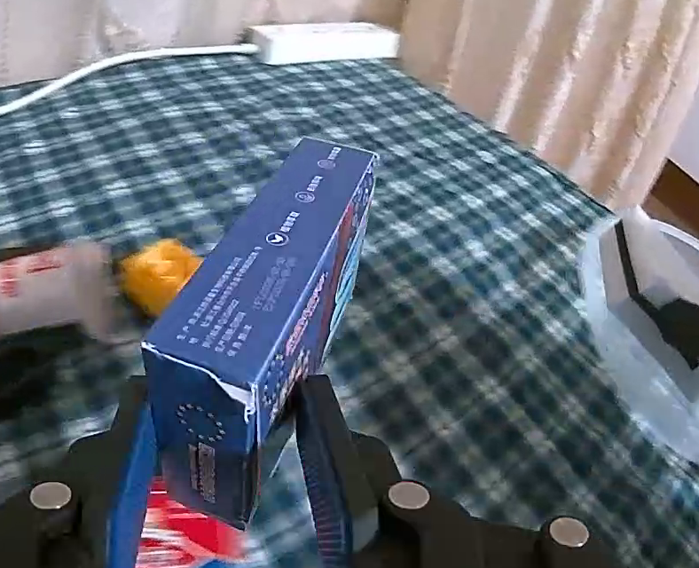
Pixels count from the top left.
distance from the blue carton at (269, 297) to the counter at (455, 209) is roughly 30.5 cm
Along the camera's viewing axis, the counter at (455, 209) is 38.6 cm out.
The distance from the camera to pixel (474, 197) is 40.6 cm.
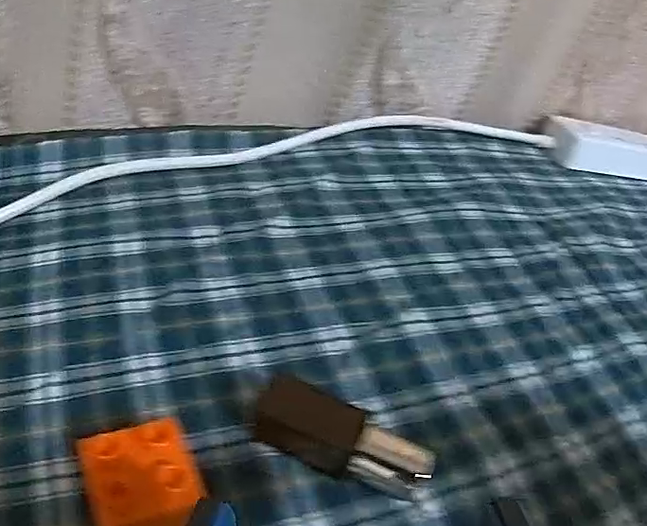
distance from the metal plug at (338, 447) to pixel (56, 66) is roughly 26.2 cm
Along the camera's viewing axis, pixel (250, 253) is 26.7 cm out.
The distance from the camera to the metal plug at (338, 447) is 17.0 cm.
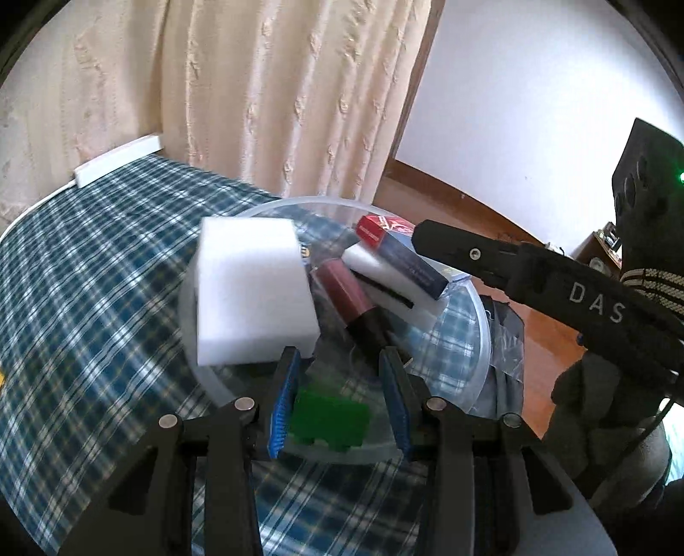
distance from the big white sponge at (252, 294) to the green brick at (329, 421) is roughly 6.8 cm
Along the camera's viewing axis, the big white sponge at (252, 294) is 12.1 cm out.
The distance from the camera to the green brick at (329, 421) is 10.1 cm.
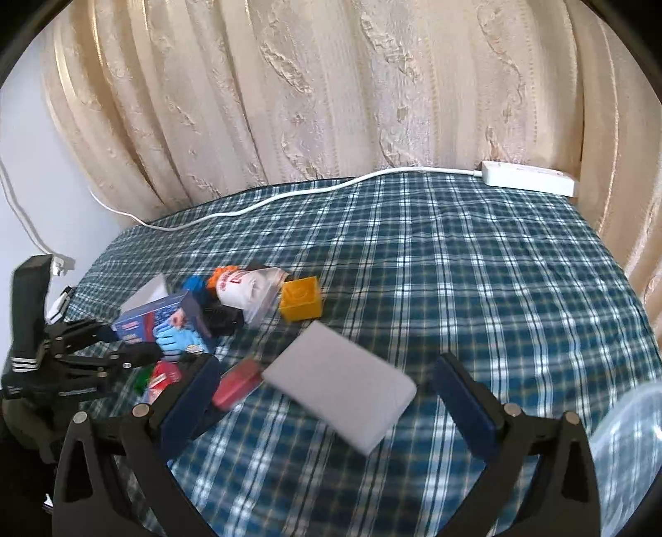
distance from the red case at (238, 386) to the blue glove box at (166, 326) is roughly 8.2 cm
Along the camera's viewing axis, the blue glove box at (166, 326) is 18.2 cm out.
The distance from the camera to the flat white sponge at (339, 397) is 13.1 cm.
